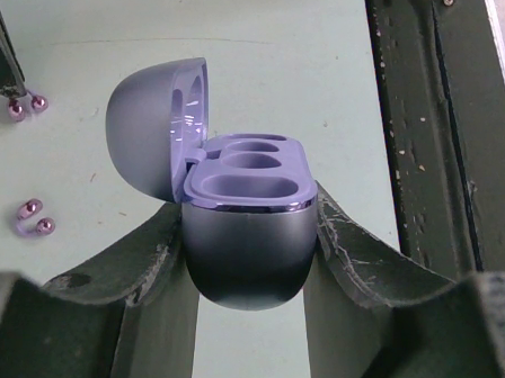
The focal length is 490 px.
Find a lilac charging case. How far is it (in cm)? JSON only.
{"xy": [238, 181], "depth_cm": 9.8}
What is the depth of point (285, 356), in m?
0.354
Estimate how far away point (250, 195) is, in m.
0.097
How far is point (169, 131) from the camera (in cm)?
9.0
